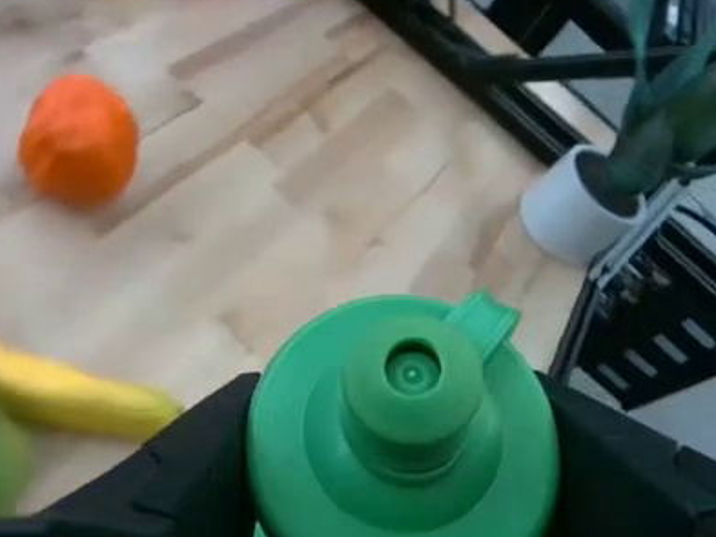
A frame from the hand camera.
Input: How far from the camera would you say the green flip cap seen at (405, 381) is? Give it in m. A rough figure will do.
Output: 0.08
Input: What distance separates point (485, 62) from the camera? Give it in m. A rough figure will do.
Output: 0.64
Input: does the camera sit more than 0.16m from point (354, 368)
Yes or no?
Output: no
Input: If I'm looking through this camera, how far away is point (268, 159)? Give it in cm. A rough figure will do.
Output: 48
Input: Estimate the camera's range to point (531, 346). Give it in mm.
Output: 507
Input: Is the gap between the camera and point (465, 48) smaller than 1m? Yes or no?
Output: yes
